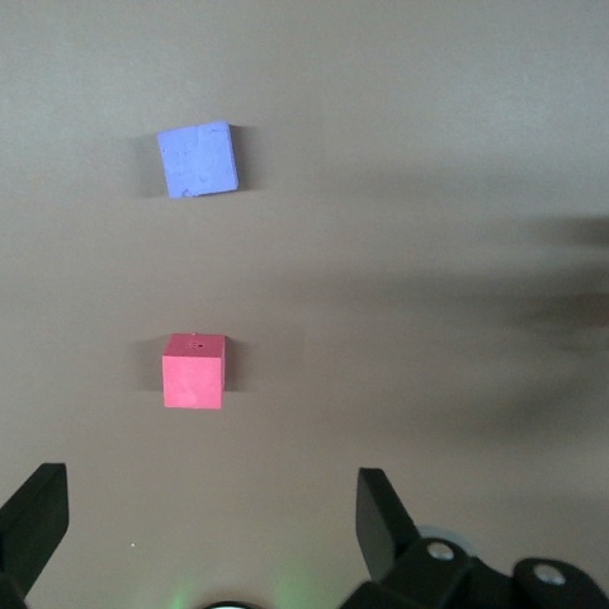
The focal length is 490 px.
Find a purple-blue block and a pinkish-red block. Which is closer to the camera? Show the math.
Purple-blue block: at (202, 160), depth ≈ 43.3 cm
Pinkish-red block: at (194, 373), depth ≈ 50.3 cm
Depths: 43.3 < 50.3
Closer: purple-blue block
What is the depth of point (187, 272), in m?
0.526
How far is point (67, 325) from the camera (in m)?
0.547
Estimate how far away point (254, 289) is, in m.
0.530
